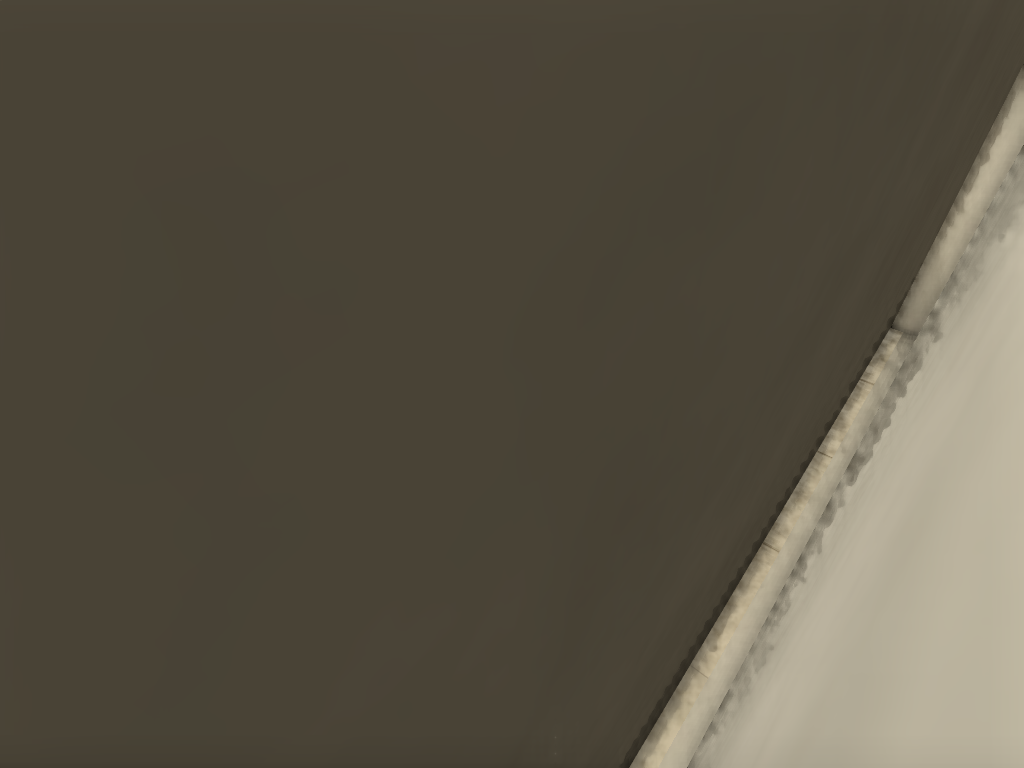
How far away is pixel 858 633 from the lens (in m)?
0.121

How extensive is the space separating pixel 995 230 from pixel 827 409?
931mm

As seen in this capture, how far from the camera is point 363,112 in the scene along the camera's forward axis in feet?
0.289

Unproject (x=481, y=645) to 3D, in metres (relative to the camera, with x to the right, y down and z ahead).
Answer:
(-0.013, 0.109, 0.226)

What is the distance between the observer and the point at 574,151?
0.442 feet

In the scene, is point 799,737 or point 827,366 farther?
point 827,366

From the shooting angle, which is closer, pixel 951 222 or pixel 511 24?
pixel 511 24

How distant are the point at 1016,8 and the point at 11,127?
121.5 centimetres

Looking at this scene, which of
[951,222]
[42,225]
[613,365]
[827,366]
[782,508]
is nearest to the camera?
[42,225]

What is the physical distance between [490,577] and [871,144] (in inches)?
16.88

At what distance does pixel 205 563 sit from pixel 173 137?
7.4 centimetres

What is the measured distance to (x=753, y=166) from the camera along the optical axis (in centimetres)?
23.6

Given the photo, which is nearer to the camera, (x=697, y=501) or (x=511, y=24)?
(x=511, y=24)

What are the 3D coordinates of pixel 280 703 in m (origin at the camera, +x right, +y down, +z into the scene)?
(-0.058, 0.081, 0.137)

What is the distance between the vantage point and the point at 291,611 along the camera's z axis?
0.126 meters

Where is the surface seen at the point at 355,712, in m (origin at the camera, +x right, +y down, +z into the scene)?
(-0.049, 0.102, 0.168)

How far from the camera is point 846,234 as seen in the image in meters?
0.490

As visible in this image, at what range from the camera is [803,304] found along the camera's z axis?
47.1cm

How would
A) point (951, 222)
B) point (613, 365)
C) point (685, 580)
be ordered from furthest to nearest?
1. point (951, 222)
2. point (685, 580)
3. point (613, 365)

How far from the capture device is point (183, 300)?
0.079 meters

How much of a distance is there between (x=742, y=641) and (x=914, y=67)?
1411mm

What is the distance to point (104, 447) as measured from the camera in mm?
79

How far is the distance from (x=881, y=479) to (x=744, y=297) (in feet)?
0.388
